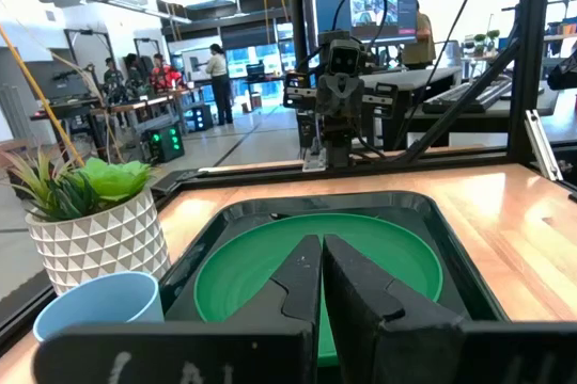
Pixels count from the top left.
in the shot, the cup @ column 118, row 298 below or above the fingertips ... below
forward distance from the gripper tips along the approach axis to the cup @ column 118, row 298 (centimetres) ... 13.3
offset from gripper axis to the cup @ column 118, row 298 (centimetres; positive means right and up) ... -14.6, -11.5
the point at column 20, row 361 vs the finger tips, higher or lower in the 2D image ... lower
